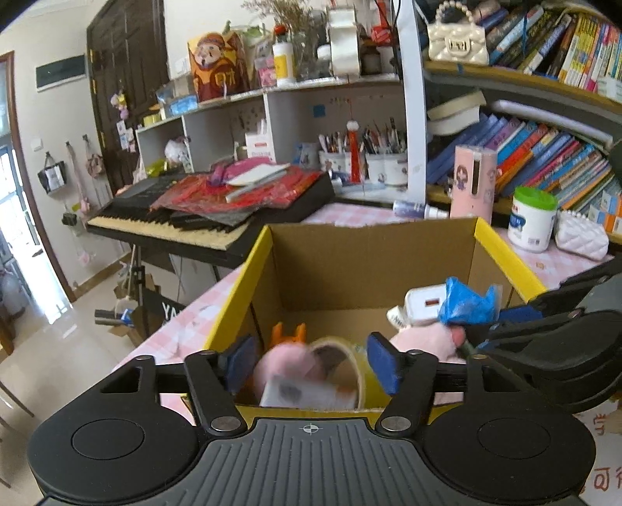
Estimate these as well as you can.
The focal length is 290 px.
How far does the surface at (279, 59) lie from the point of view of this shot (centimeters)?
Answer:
It's roughly 62.0 centimetres from the lens.
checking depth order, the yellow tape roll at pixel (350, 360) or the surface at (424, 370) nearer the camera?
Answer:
Closer: the surface at (424, 370)
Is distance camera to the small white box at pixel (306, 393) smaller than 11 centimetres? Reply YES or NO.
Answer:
NO.
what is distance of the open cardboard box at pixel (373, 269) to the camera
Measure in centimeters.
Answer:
About 31.6 centimetres from the camera.
